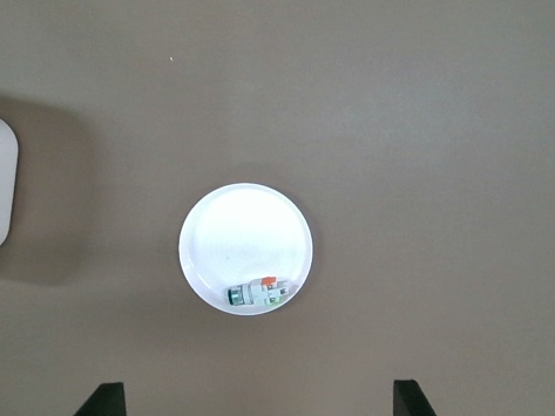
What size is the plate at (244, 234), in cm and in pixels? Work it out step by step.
True span ≈ 18.5 cm
Opposite edges: (178, 249), (312, 249)
Span in the image = 312 - 178 = 134 px
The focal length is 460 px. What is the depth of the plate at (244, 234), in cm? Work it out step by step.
Depth = focal length · true span / span in the image = 460 · 18.5 / 134 = 63.5 cm
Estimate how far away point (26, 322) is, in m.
0.660
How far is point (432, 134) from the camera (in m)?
0.620
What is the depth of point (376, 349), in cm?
65.6
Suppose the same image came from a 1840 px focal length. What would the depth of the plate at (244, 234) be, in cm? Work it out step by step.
Depth = focal length · true span / span in the image = 1840 · 18.5 / 134 = 254.0 cm
